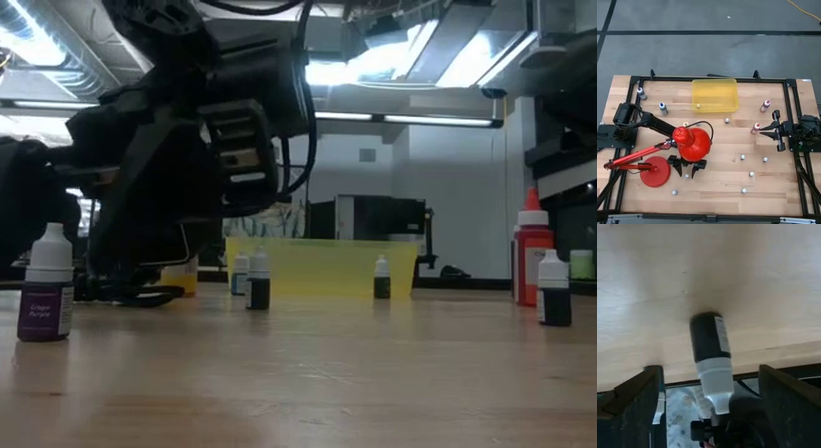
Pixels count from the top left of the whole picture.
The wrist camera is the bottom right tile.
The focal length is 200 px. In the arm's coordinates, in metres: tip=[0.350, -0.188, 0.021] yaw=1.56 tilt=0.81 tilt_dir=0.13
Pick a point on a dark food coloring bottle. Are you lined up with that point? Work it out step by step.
Dark food coloring bottle: at (708, 345)
Going straight down, the gripper lands at: (694, 329)
Gap right in the picture ≈ 0.003 m
Gap up in the picture ≈ 0.019 m, ignoring height (the point only appears below the landing spot because of the viewpoint)
Picture right, in the arm's axes = (cos(yaw), sin(yaw)) = (cos(1.56), sin(1.56)) = (0.011, 1.000)
Picture up, in the arm's axes = (-sin(yaw), cos(yaw)) = (-1.000, 0.011)
Move = gap right · picture right + gap up · picture up = 0.003 · (0.011, 1.000) + 0.019 · (-1.000, 0.011) = (-0.019, 0.003) m
Target = tip + move = (0.350, -0.188) + (-0.019, 0.003) = (0.331, -0.185) m
Length of the move = √((-0.019)² + 0.003²) = 0.019 m
Lined up (within 0.02 m)? 0.019 < 0.02, so yes
